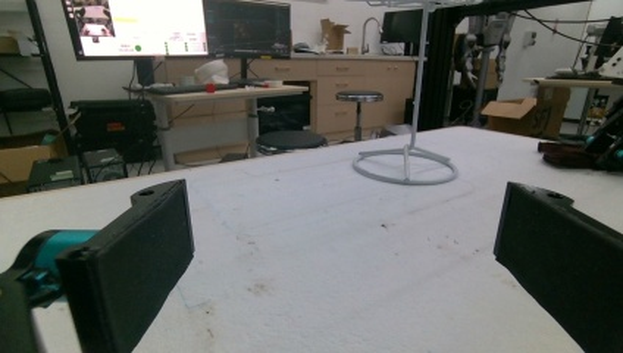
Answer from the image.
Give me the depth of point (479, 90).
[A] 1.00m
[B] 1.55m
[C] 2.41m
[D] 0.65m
C

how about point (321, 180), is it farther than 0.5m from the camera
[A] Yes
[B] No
B

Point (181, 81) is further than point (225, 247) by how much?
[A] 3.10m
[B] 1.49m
B

